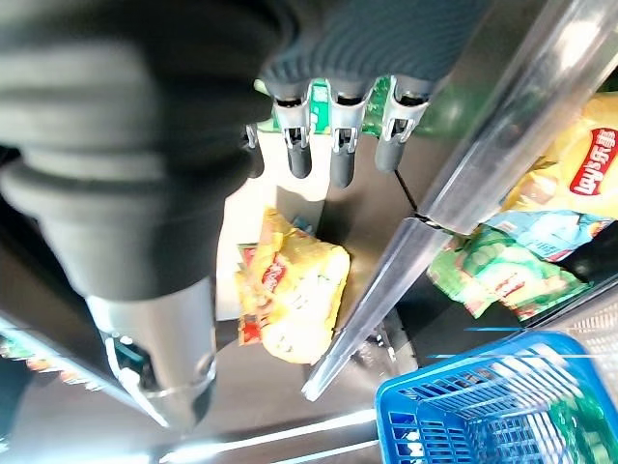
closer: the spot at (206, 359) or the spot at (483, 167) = spot at (206, 359)
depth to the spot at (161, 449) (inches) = 36.1
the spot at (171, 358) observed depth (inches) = 3.0
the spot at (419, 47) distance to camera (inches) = 3.0
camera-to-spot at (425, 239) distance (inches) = 11.5
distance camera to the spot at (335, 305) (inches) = 20.0
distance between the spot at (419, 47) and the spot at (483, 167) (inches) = 7.1
